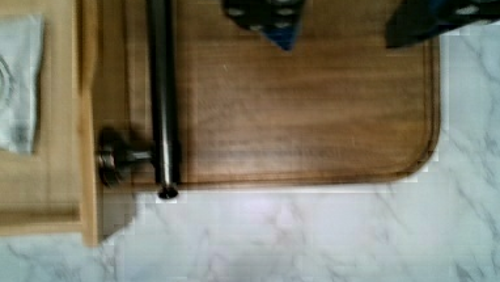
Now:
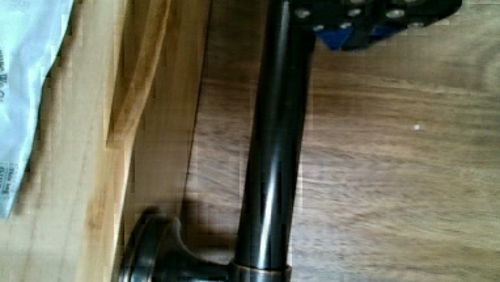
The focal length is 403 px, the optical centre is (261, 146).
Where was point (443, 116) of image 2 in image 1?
[238, 58]
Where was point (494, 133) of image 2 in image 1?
[266, 63]
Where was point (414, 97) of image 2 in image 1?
[221, 50]
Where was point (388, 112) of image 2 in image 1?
[208, 60]
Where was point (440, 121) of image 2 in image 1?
[237, 61]
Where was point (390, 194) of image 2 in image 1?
[216, 106]
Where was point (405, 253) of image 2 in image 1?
[228, 136]
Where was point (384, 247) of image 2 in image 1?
[217, 135]
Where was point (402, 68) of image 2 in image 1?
[212, 35]
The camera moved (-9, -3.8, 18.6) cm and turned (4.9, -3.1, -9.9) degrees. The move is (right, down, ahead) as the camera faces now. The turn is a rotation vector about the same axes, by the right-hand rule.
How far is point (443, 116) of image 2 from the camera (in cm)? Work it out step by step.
Same point in image 1: (238, 58)
Lens distortion: small
Without the rotation = (238, 58) rotated by (-4.9, 3.1, 9.9) degrees = (272, 93)
Shift in x = 272 - 443 = -171 px
Pixels from centre = 272 - 261 = 11 px
Depth = (focal length × move right - pixels from centre × move ahead) / shift = (403 × (-9) - 11 × 18.6) / (-171) = (-3627 - 204.6) / (-171) = -3831.6 / (-171) = 22.4 cm
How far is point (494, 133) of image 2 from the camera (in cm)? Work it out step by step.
Same point in image 1: (266, 63)
Lens distortion: small
Without the rotation = (266, 63) rotated by (-4.9, 3.1, 9.9) degrees = (299, 102)
Shift in x = 299 - 494 = -195 px
Pixels from centre = 299 - 261 = 38 px
Depth = (focal length × move right - pixels from centre × move ahead) / shift = (403 × (-9) - 38 × 18.6) / (-195) = (-3627 - 706.8) / (-195) = -4333.8 / (-195) = 22.2 cm
